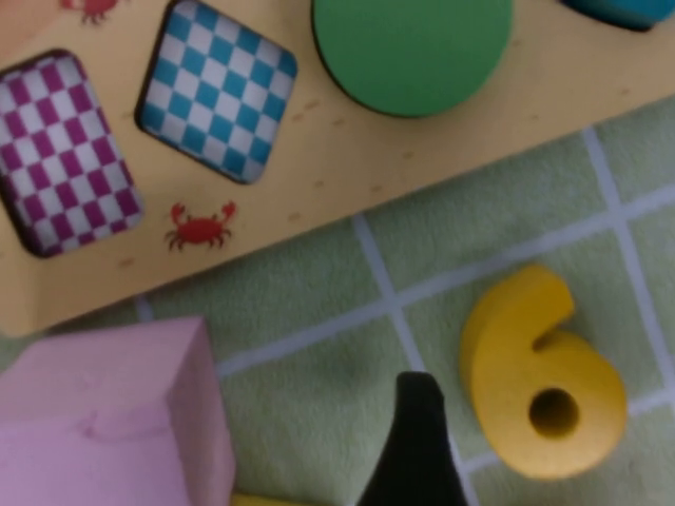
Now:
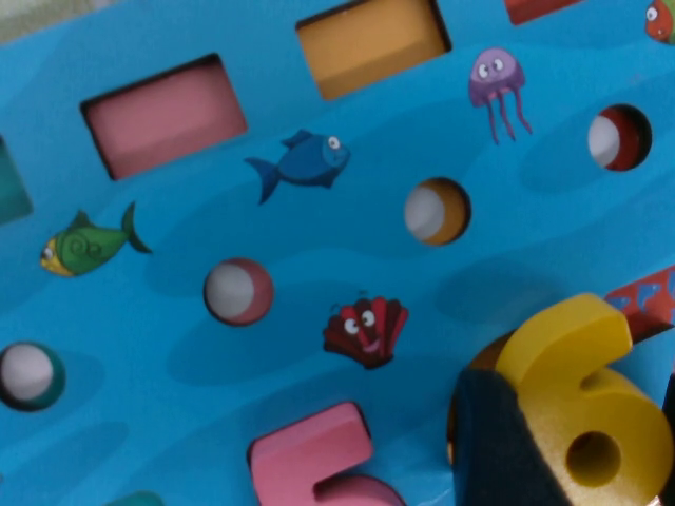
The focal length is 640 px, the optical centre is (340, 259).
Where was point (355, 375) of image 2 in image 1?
out of view
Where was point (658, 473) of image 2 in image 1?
moved
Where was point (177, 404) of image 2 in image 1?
out of view
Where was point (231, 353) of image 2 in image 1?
out of view
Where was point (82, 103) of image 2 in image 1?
out of view
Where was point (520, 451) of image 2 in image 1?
on the gripper
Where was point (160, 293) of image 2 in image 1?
out of view
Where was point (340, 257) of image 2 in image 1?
out of view
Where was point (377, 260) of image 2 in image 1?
out of view
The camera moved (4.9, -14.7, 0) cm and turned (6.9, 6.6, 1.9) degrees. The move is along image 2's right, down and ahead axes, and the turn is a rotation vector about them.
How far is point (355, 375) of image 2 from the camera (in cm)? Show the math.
Same point in image 1: out of view, so can't triangulate
Depth by eye ≈ 11.5 cm
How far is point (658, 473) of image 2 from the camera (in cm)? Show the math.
Same point in image 1: it moved, so can't triangulate
Depth by eye ≈ 11.3 cm
